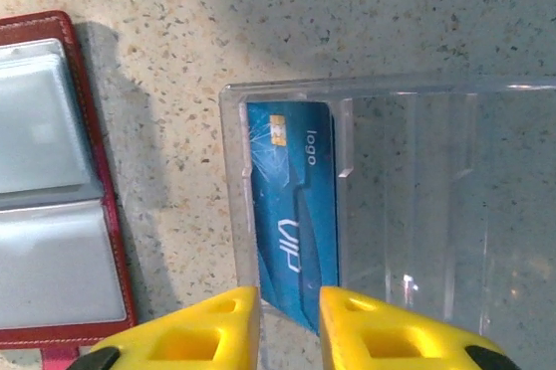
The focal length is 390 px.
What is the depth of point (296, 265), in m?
0.146
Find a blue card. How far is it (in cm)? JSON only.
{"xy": [292, 218], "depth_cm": 14.3}
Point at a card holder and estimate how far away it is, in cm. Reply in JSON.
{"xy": [23, 188], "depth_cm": 17.4}
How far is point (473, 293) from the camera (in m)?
0.177
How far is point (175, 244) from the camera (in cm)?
18.7
